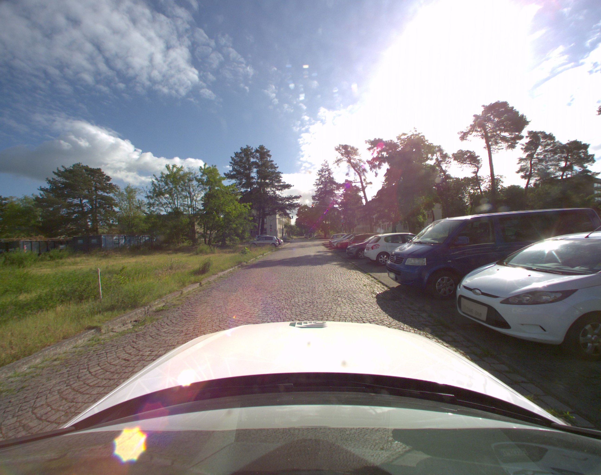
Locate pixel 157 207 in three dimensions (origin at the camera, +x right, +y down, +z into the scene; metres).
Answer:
(-16.43, -3.13, 25.03)

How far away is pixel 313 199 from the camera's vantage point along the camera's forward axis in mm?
70525

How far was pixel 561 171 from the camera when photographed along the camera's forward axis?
4513cm

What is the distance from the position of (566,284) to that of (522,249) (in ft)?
4.76

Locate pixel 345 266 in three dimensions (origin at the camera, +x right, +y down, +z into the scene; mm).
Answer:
(1949, 1418, 10768)

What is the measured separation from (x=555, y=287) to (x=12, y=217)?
271 ft

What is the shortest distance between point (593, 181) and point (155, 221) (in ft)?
224

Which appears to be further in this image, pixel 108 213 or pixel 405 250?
pixel 108 213

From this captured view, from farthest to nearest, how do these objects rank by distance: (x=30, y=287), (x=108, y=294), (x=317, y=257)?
(x=317, y=257) → (x=30, y=287) → (x=108, y=294)

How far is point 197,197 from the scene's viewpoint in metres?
25.2

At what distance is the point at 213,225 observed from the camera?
28139 mm

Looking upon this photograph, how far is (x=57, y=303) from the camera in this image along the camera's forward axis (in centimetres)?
466

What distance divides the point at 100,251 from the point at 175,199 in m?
12.4

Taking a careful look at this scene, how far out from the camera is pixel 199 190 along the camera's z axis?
82.9 feet

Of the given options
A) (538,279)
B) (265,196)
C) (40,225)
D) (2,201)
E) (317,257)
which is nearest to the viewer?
(538,279)

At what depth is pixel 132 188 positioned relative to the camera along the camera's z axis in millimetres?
52763

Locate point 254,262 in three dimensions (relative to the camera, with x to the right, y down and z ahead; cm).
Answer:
(-300, 155, 1334)

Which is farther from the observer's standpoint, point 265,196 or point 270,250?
point 265,196

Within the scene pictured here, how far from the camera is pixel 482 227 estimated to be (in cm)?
566

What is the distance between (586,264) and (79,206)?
2753 inches

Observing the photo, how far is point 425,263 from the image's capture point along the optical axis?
16.8 feet

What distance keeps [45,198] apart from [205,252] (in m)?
46.7

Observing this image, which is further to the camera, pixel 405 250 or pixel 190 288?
pixel 190 288
